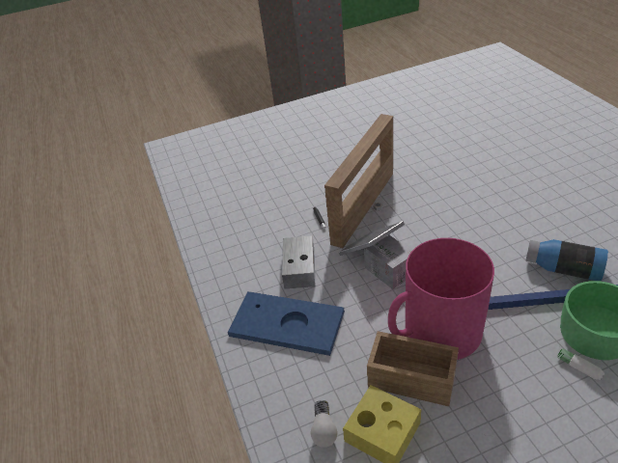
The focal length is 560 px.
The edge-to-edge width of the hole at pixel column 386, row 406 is 0.012 m.
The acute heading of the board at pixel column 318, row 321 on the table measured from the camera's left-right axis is 17°.
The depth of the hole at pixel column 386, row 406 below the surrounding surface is 0.007 m.
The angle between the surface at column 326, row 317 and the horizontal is 0°.
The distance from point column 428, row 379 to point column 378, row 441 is 0.087 m.
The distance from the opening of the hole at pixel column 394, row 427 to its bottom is 0.004 m.
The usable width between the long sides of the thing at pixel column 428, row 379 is 0.039 m.
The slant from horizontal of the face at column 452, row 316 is 90°.
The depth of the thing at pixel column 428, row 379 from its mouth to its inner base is 0.038 m.
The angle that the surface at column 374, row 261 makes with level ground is 89°.
